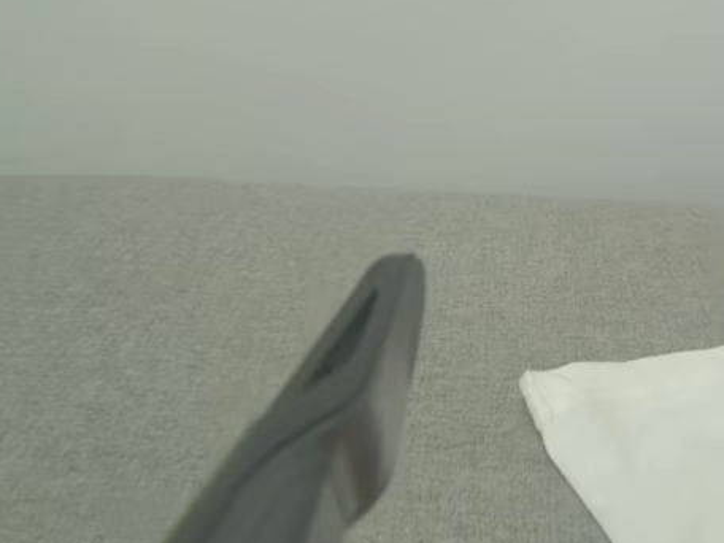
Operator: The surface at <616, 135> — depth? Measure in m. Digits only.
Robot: 0.545
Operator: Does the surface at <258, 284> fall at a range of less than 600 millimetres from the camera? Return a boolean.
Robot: True
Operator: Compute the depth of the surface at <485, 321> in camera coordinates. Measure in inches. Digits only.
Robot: 11.7
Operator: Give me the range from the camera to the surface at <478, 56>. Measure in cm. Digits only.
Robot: 53.4
